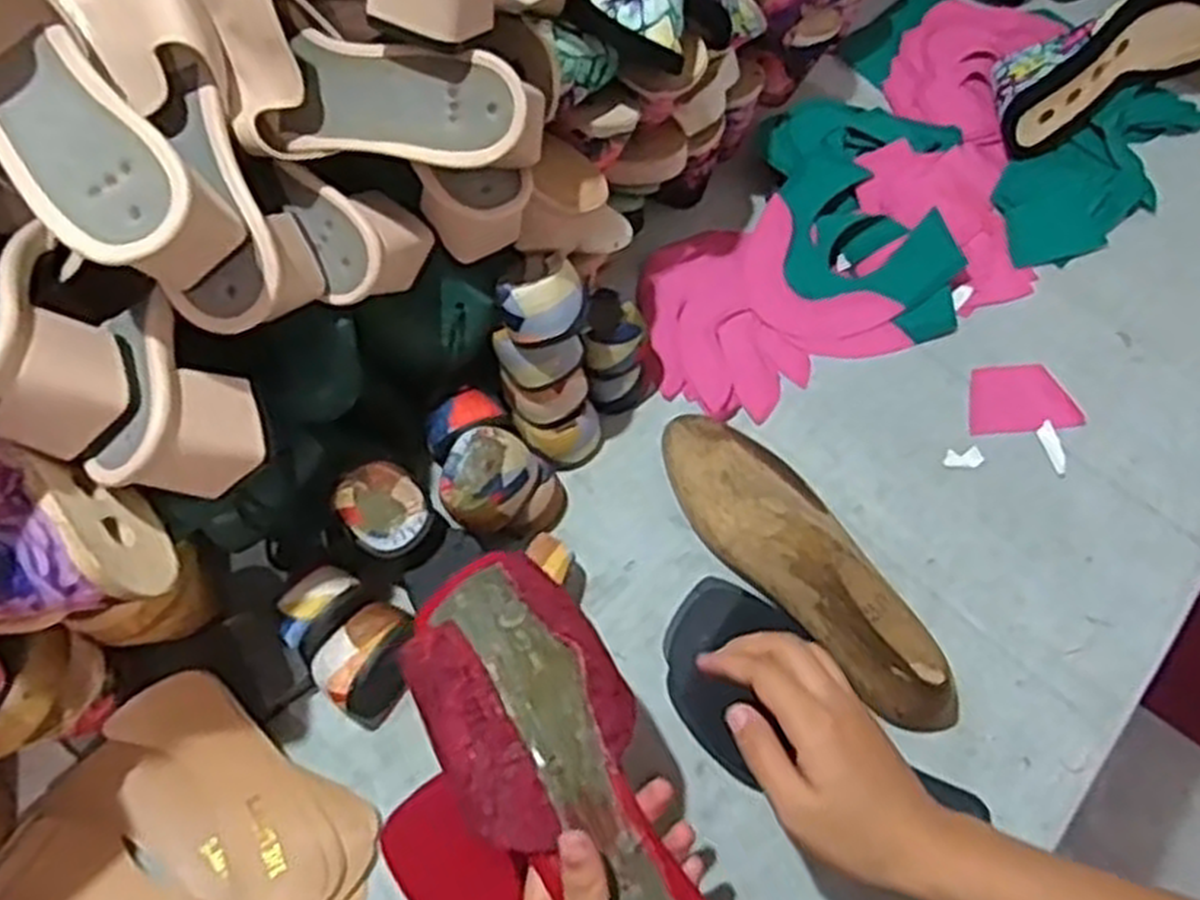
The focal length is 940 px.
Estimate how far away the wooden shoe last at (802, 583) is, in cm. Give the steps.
Endpoints: (665, 427), (958, 721)
Actual size ≈ 25.4 cm
Size in pixels = √((958 − 665)² + (721 − 427)²) = 415 px
Distance = focal length × actual size ÷ size in pixels = 940 × 25.4 ÷ 415 = 57.5 cm
